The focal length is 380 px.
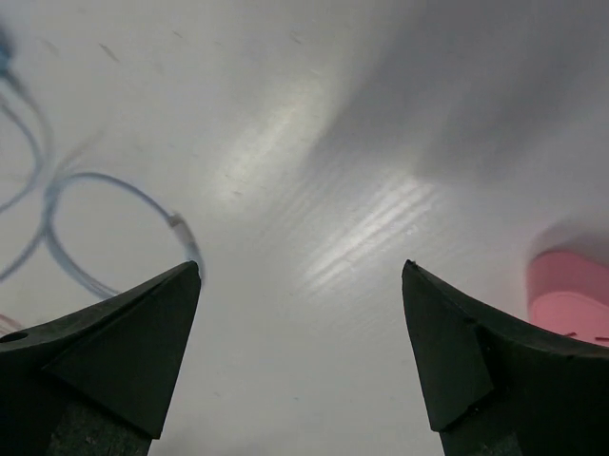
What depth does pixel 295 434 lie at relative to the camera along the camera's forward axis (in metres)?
0.320

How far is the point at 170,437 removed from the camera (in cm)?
38.1

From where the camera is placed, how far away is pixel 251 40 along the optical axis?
0.173 metres

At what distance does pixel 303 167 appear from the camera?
0.648 ft

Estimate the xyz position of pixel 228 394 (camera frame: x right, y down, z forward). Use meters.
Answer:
(-0.071, 0.144, 0.317)

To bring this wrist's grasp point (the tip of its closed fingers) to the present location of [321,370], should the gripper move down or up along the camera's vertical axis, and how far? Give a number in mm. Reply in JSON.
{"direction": "down", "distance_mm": 87}

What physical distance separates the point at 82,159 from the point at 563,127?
0.263 meters

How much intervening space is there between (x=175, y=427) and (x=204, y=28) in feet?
1.194

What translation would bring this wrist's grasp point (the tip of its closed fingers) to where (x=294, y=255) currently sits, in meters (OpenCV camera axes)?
(-0.005, -0.001, 0.077)

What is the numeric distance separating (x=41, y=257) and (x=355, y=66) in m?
0.283

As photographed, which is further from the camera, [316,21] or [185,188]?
[185,188]

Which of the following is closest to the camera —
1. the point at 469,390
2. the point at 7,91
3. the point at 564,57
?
the point at 469,390

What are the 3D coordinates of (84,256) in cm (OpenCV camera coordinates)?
(-17.2, 2.3, 27.9)

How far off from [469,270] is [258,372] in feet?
0.592

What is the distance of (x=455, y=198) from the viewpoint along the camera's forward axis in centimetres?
18.4

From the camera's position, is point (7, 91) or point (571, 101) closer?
point (571, 101)

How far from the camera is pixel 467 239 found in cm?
19.3

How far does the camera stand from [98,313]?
0.094 metres

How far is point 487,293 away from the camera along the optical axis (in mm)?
205

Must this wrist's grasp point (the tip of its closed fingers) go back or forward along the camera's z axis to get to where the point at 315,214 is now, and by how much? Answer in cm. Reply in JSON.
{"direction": "forward", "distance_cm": 6.0}

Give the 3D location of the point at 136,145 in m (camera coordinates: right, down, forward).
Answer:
(-0.103, -0.047, 0.218)

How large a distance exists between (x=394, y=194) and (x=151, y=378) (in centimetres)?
13.6

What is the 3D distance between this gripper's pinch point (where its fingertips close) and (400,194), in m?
0.074

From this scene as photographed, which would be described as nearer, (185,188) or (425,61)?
(425,61)

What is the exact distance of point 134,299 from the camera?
0.103 metres

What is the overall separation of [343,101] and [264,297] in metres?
0.138

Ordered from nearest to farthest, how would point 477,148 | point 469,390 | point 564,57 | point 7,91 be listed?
1. point 469,390
2. point 564,57
3. point 477,148
4. point 7,91
